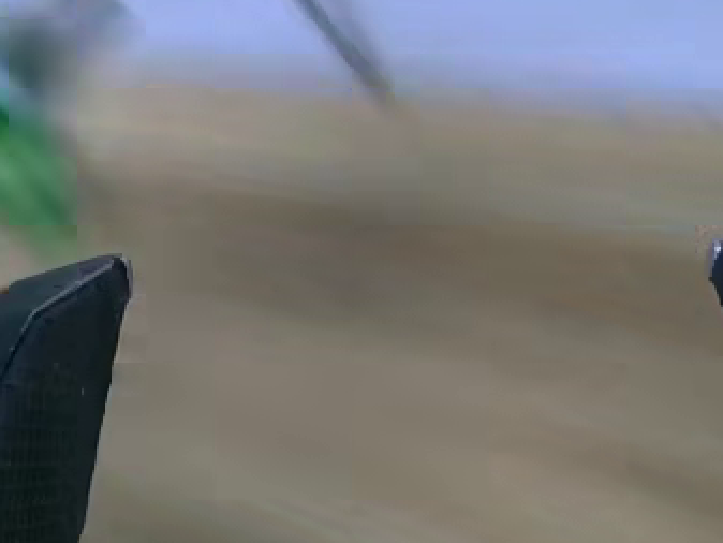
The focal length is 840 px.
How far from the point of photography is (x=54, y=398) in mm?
78

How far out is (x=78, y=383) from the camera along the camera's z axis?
3.33 inches

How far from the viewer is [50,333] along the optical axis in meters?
0.077

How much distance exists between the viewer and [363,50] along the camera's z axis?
39.9 centimetres

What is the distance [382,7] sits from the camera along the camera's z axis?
0.379 m

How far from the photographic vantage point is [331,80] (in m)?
0.394
